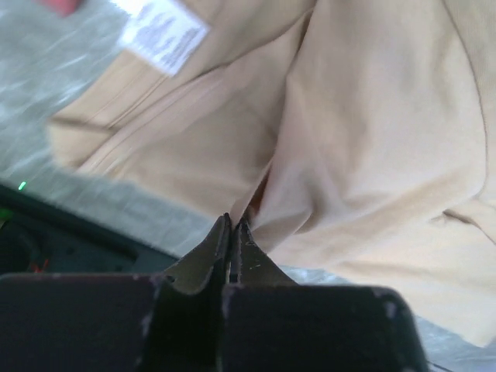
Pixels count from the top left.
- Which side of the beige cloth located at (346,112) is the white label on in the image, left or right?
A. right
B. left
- B
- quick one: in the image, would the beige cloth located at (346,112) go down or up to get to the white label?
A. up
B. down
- A
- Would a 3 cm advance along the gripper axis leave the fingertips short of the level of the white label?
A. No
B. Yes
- B
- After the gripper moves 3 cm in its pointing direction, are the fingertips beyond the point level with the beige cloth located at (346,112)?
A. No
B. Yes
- A
